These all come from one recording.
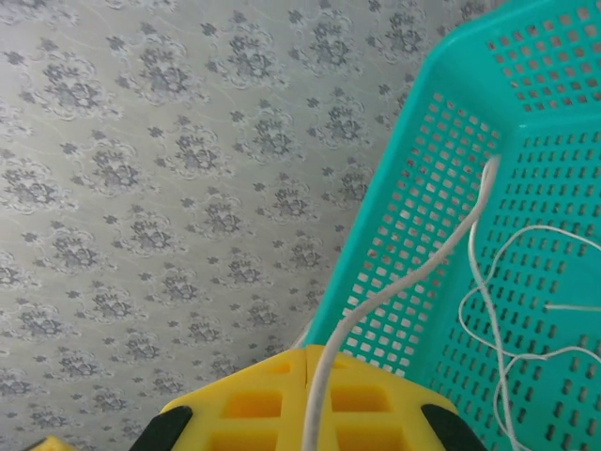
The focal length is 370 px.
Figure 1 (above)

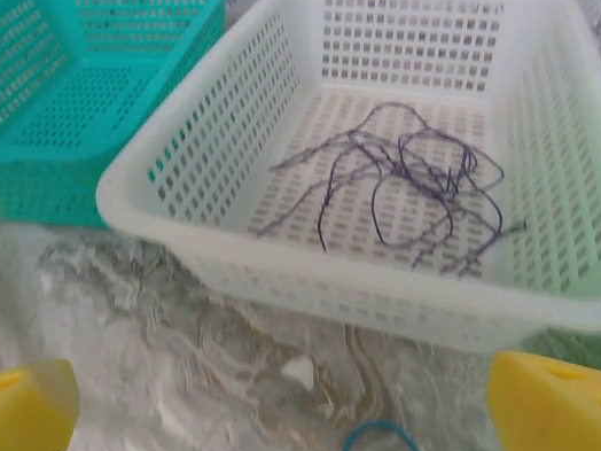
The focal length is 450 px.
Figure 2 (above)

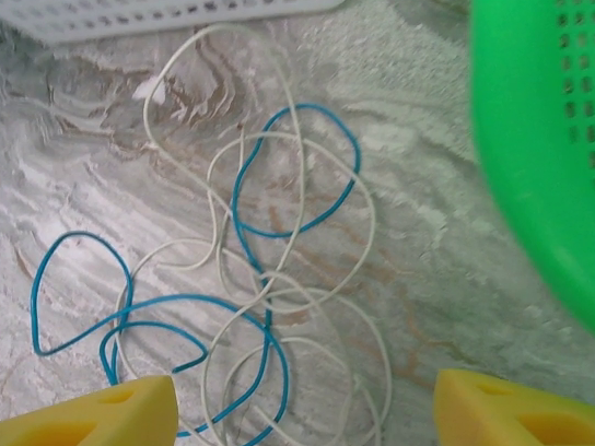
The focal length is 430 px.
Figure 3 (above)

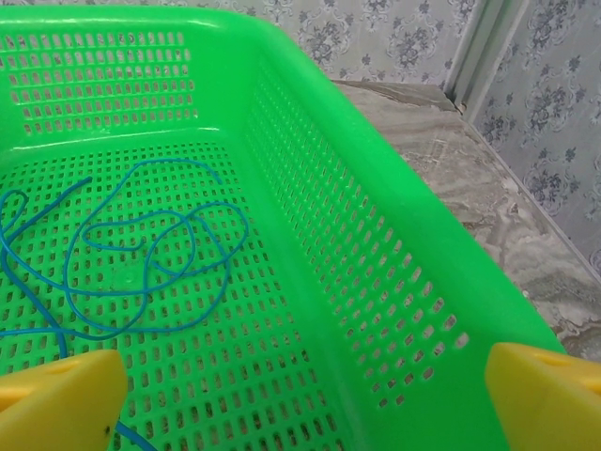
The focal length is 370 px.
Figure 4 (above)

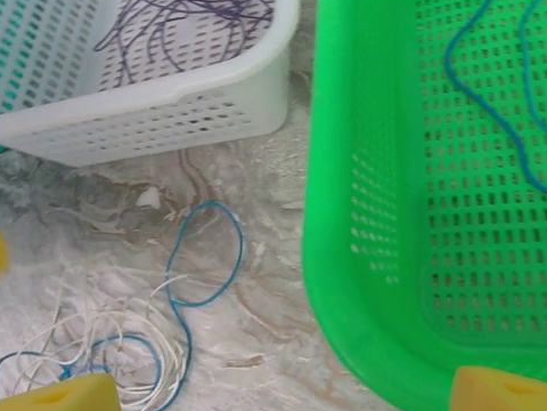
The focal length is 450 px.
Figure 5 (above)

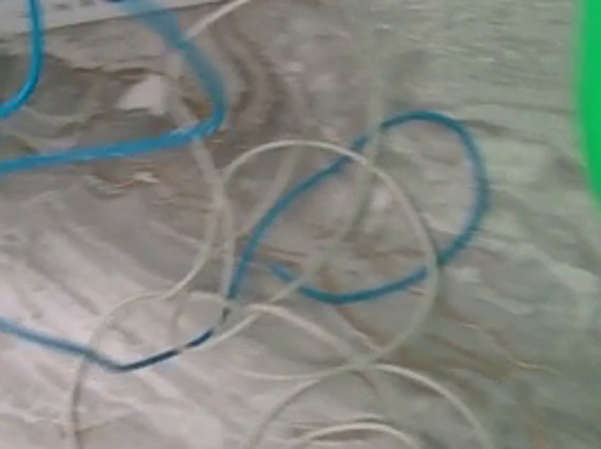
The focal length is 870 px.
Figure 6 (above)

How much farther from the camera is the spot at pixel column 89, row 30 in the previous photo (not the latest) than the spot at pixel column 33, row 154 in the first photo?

6.4 centimeters

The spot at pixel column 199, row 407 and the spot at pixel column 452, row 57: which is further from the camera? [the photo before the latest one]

the spot at pixel column 452, row 57

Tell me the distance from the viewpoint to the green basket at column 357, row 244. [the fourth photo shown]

17.6 centimeters

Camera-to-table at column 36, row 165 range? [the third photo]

23.4 centimeters

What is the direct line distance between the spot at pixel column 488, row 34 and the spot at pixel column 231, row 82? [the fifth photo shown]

18.8 centimeters

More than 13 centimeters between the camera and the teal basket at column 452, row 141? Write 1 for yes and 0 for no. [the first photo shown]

1

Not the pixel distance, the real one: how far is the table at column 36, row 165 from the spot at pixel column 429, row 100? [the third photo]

20.9 centimeters

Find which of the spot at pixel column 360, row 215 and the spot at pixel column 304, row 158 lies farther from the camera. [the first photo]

the spot at pixel column 304, row 158

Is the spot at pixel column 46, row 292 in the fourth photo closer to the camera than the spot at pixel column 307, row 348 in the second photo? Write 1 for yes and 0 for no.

1

